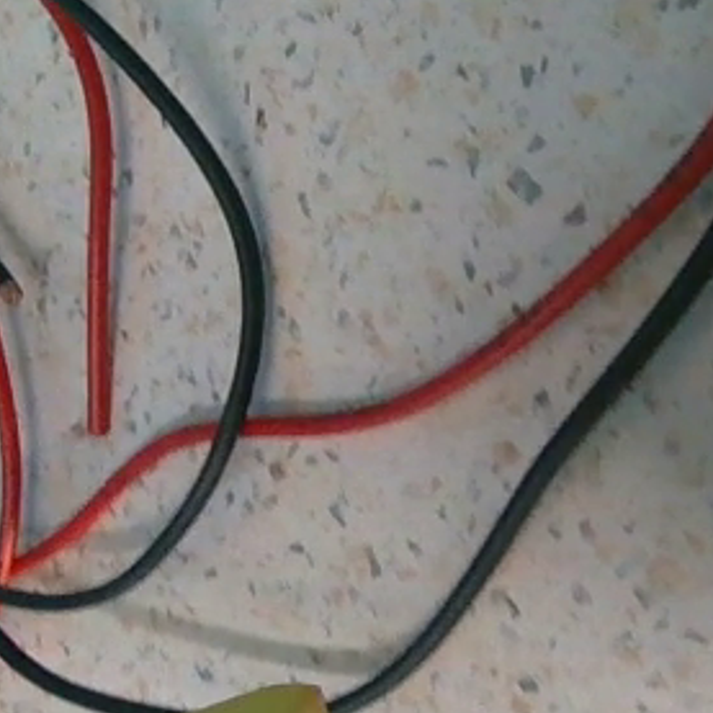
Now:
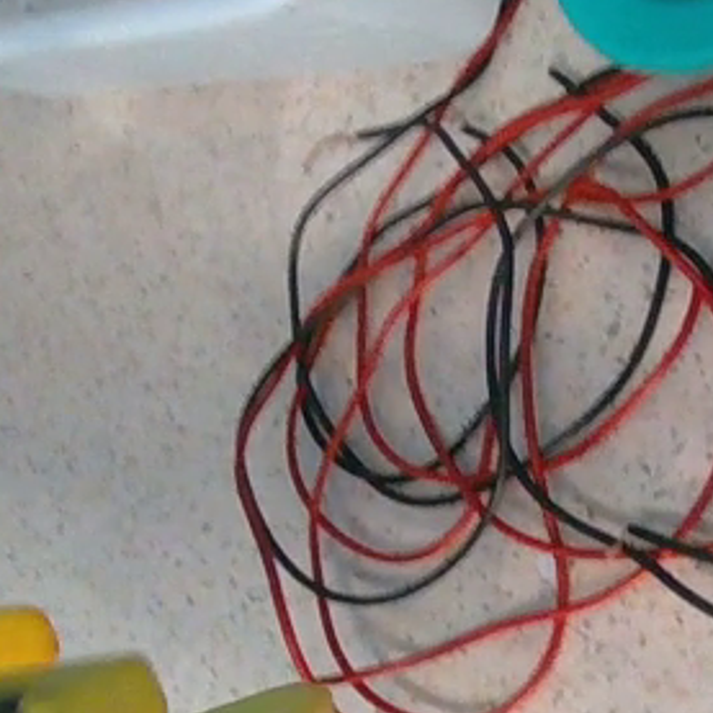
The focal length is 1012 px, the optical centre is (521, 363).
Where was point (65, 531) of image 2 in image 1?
out of view
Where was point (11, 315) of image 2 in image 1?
out of view
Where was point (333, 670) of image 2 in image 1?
out of view
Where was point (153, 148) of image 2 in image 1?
out of view
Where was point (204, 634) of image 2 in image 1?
out of view
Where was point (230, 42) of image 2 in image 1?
out of view
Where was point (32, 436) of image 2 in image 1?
out of view
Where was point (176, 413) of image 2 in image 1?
out of view
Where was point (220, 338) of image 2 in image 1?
out of view
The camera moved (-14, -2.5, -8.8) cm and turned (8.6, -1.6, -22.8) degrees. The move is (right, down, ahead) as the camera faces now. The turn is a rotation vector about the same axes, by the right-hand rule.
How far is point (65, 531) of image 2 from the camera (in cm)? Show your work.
Same point in image 1: out of view, so can't triangulate
Depth by eye ~ 42.2 cm
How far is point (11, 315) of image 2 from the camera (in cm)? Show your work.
Same point in image 1: out of view, so can't triangulate
Depth by eye ~ 48.4 cm
